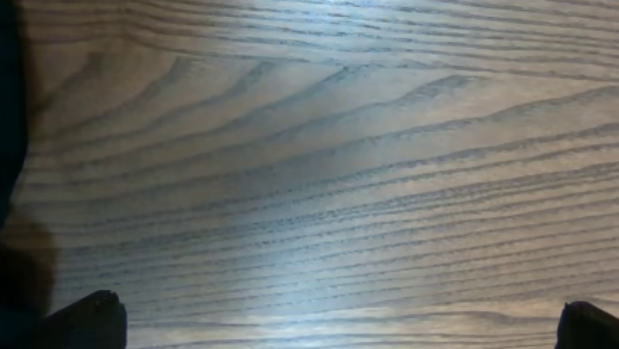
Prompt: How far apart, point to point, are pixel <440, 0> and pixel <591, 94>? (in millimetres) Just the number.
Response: 92

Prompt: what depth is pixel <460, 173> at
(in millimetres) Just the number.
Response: 214

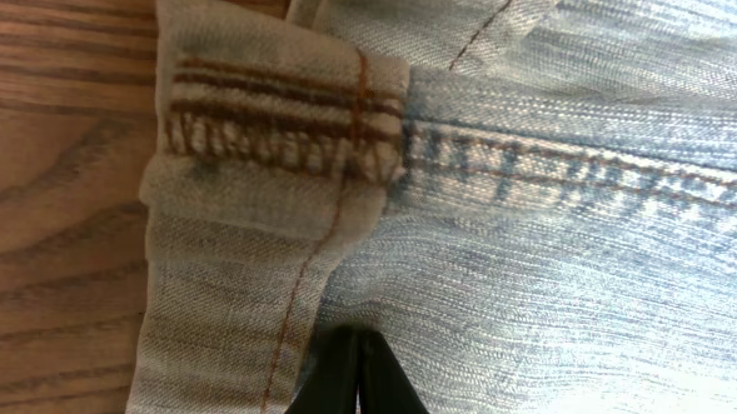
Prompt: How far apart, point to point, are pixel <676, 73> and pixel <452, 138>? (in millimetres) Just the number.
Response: 55

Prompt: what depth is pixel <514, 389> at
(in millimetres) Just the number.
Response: 111

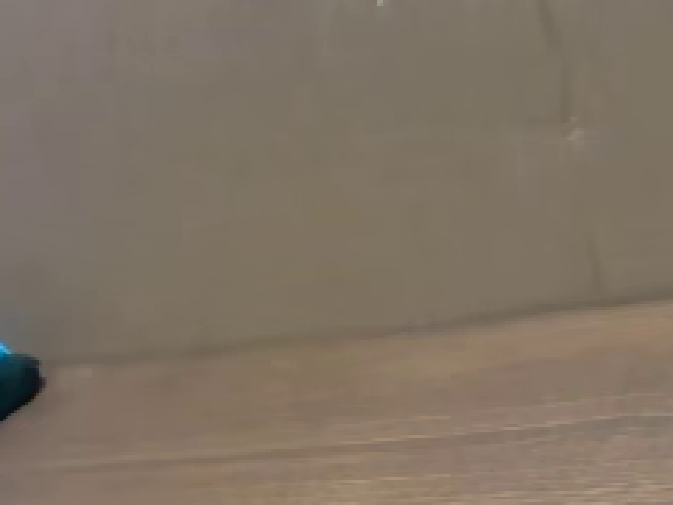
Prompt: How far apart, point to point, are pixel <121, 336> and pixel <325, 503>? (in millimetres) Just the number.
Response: 356

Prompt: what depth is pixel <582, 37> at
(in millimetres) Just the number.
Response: 562

